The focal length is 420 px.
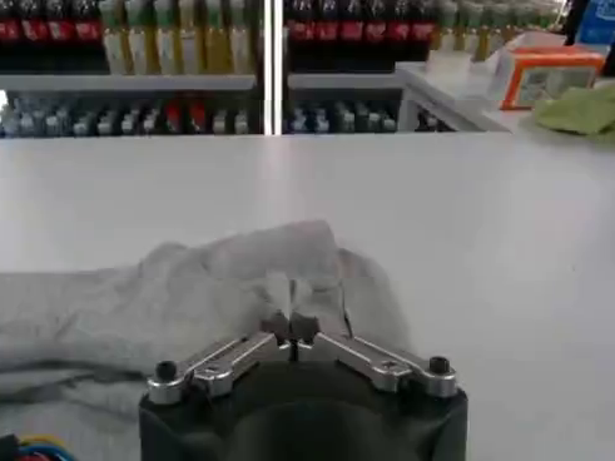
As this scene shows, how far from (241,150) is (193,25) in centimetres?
85.1

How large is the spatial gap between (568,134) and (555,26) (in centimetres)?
90.6

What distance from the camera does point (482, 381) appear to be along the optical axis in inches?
9.33

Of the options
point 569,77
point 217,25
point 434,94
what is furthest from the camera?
point 217,25

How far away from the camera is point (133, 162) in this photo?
0.48 meters

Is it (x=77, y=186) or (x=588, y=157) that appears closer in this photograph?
(x=77, y=186)

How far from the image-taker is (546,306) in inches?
11.64

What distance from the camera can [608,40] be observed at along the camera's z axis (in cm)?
82.7

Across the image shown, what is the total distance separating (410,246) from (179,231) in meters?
0.20

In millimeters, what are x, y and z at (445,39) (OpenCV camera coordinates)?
(413, -576, 1286)

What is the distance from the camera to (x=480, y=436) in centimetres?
20.7

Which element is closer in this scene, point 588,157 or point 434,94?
point 588,157

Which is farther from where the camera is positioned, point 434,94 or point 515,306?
point 434,94

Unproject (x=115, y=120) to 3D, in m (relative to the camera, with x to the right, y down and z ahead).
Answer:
(-0.633, -0.361, 1.326)

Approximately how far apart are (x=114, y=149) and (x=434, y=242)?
0.39 m

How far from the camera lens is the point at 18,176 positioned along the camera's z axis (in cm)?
43.0

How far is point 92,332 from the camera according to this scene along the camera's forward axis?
0.768 feet

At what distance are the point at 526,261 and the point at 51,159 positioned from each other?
50.7cm

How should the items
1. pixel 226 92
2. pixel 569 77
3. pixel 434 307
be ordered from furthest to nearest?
pixel 226 92 → pixel 569 77 → pixel 434 307

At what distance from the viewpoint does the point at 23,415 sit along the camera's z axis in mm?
196

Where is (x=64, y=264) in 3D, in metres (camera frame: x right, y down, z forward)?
(-0.186, 0.026, 0.303)

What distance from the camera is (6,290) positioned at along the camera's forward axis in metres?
0.28

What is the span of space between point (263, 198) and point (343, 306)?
0.17 m
